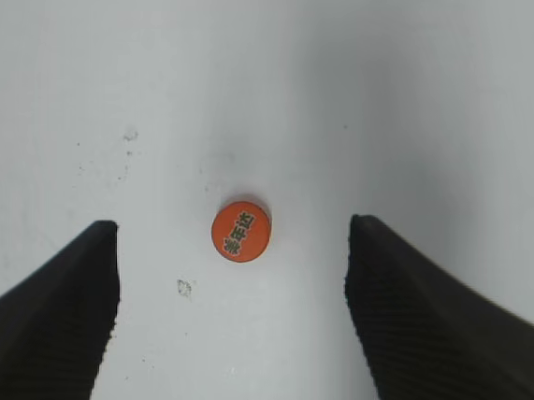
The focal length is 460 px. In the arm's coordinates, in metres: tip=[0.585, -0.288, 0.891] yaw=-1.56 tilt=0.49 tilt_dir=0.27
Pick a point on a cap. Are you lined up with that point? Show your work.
Cap: pixel (240, 230)
Spot straight below the gripper: (259, 220)
Offset right in the image: about -0.009 m
Offset up in the image: about -0.004 m
Image right, in the arm's axes = (cos(yaw), sin(yaw)) = (cos(-1.56), sin(-1.56)) = (0.011, -1.000)
Image up, in the arm's axes = (-sin(yaw), cos(yaw)) = (1.000, 0.011)
Move = offset right * image right + offset up * image up = -0.009 * (0.011, -1.000) + (-0.004) * (1.000, 0.011) = (-0.004, 0.009) m
Target = tip + move = (0.585, -0.288) + (-0.004, 0.009) = (0.581, -0.279) m
Distance to move = sqrt((-0.004)^2 + 0.009^2) = 0.010 m
Lined up (within 0.02 m)? 0.010 < 0.02, so yes
